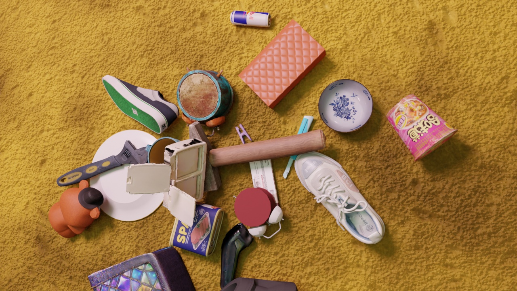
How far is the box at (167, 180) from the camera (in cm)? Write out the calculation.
Edges: (189, 138), (189, 226)
Real span: about 17.2 cm
Span in pixels = 226 - 138 = 88 px
Focal length: about 370 px
Depth = focal length * real span / span in pixels = 370 * 17.2 / 88 = 72.3 cm
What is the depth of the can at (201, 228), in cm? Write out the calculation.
Edges: (204, 203), (190, 251)
Real span: about 11.3 cm
Span in pixels = sqrt((204 - 190)^2 + (251 - 203)^2) = 50 px
Depth = focal length * real span / span in pixels = 370 * 11.3 / 50 = 83.6 cm
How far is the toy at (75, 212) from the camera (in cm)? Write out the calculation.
Edges: (53, 229), (98, 190)
Real span: about 14.4 cm
Span in pixels = sqrt((98 - 53)^2 + (229 - 190)^2) = 60 px
Depth = focal length * real span / span in pixels = 370 * 14.4 / 60 = 88.8 cm
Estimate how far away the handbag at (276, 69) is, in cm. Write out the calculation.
Edges: (254, 92), (310, 35)
Real span: about 18.0 cm
Span in pixels = sqrt((310 - 254)^2 + (92 - 35)^2) = 80 px
Depth = focal length * real span / span in pixels = 370 * 18.0 / 80 = 83.2 cm
